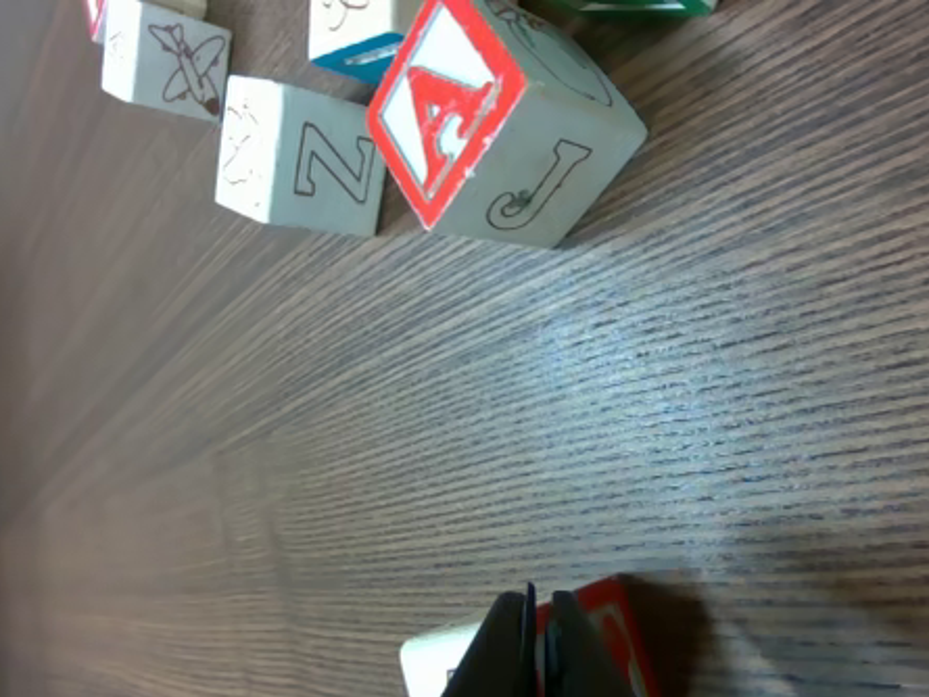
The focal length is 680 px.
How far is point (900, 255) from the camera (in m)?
0.090
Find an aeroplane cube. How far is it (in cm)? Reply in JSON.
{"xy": [165, 51], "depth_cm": 21.4}
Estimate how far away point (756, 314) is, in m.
0.104
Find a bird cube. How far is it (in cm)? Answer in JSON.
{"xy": [506, 126], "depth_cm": 9.8}
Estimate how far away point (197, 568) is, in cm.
26.5
